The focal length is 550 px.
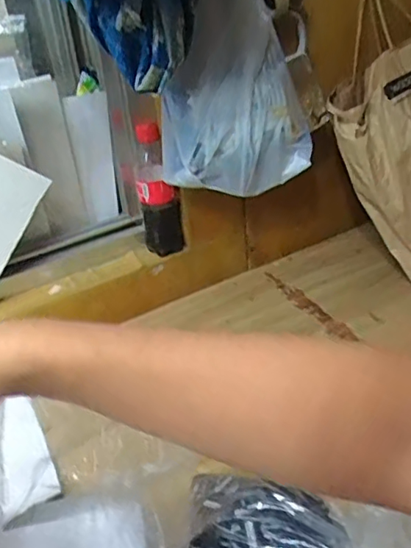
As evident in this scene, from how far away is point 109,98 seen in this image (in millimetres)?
723

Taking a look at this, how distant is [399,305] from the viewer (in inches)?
31.61

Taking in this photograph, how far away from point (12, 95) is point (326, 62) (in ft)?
1.65

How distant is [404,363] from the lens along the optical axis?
0.26m

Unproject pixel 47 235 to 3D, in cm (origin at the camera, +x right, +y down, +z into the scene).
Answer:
(-22.3, -5.5, 77.3)

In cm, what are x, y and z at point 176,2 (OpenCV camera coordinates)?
(-2.9, -26.8, 53.9)

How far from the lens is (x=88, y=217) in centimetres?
79.4

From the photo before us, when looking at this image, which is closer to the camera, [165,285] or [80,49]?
[80,49]

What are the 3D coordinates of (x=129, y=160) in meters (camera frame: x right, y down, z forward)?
(-0.106, -0.158, 0.764)

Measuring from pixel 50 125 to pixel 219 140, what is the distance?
0.720 ft

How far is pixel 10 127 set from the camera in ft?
2.17

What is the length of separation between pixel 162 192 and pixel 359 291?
0.33 meters

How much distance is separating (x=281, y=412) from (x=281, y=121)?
1.643ft

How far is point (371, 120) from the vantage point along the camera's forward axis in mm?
742

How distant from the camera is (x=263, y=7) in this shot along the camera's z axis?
2.171 feet

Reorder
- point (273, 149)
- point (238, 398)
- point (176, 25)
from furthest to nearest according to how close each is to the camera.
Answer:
point (273, 149) → point (176, 25) → point (238, 398)

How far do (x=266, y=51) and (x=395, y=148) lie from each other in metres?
0.22

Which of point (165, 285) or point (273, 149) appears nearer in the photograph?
point (273, 149)

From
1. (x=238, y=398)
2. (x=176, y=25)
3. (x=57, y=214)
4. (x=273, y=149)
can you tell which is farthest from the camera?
(x=57, y=214)

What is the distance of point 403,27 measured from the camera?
809 millimetres

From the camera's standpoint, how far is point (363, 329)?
735 mm

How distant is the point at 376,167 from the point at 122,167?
0.35m

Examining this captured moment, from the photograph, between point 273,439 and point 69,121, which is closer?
point 273,439
